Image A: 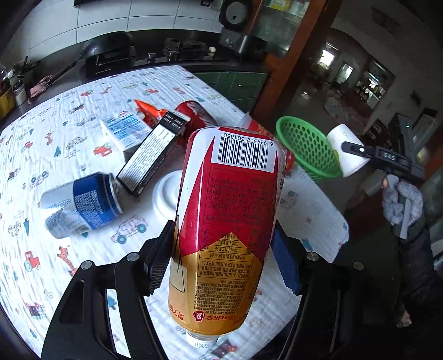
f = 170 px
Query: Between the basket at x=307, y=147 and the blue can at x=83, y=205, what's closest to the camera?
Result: the blue can
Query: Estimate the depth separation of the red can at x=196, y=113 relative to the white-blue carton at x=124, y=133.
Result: ~36 mm
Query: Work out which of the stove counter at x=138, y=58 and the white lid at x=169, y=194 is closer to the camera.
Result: the white lid
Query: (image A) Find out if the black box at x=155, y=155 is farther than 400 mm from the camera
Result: no
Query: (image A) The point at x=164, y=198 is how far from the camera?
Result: ~216 mm
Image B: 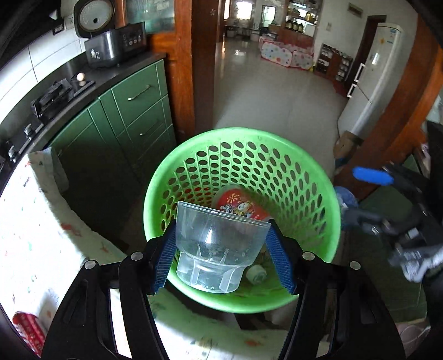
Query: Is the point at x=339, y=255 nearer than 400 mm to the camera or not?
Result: no
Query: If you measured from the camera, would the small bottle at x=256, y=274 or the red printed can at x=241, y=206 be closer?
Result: the small bottle
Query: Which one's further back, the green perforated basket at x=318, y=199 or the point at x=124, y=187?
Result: the point at x=124, y=187
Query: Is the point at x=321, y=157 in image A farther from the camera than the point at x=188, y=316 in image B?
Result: yes
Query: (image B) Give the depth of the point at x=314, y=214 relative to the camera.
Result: ~245 mm
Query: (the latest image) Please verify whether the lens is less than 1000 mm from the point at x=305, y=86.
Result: no
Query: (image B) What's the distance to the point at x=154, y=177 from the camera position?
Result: ~219 mm
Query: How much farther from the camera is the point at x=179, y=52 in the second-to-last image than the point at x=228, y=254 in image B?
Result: 635 mm
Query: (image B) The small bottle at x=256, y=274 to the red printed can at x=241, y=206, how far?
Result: ~129 mm
